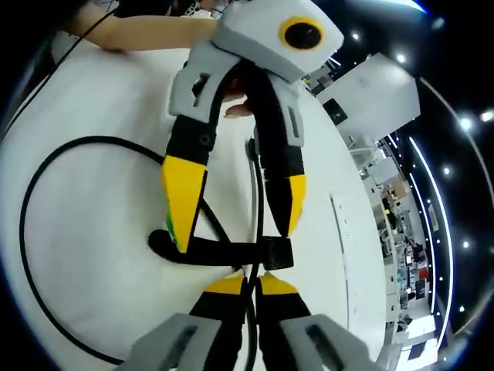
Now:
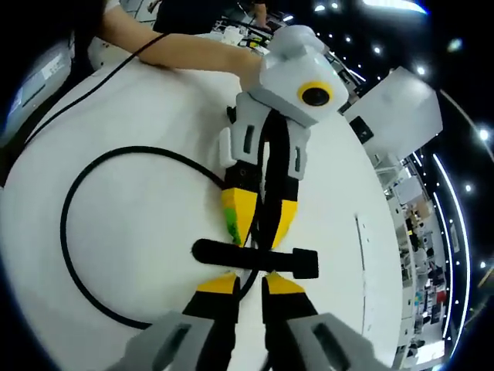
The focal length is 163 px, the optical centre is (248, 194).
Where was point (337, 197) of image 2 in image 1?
[310, 178]
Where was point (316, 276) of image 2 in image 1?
[292, 265]
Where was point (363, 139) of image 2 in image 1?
[336, 121]
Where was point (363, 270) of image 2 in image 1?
[343, 253]
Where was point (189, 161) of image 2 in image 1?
[141, 149]
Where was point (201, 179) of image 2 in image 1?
[153, 168]
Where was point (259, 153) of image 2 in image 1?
moved
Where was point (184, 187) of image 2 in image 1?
[136, 177]
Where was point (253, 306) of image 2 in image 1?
hidden
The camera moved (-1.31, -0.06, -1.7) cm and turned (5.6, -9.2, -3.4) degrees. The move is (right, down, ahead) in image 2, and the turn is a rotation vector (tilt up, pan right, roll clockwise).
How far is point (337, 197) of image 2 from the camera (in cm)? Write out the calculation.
Match in image 1: (310, 178)
Lens distortion: too large to triangulate
Estimated depth: about 27.8 cm
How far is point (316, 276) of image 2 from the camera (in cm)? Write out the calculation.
Match in image 1: (292, 265)
Lens distortion: too large to triangulate
Estimated depth: about 16.3 cm
